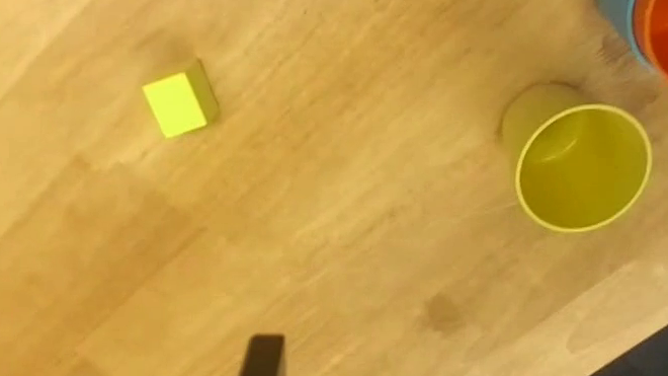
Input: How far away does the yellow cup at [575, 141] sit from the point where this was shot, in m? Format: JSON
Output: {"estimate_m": 0.491}
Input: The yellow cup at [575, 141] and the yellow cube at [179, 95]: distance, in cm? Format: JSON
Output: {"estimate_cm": 25.7}
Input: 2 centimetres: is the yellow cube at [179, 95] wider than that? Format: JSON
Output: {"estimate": true}
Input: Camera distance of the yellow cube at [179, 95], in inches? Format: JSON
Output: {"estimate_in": 17.6}
